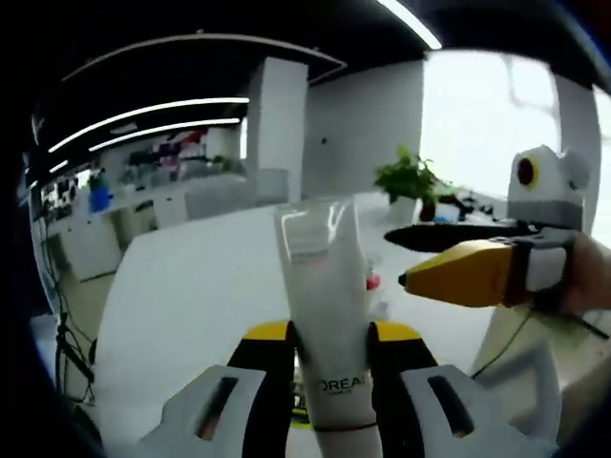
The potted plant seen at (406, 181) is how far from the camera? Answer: Its depth is about 0.93 metres.
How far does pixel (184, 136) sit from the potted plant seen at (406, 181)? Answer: Approximately 5.61 metres.
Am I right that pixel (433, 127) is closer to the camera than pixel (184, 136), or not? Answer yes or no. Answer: Yes.
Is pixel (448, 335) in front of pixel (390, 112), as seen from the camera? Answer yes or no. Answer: Yes.
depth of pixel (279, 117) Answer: Depth: 2.36 metres.
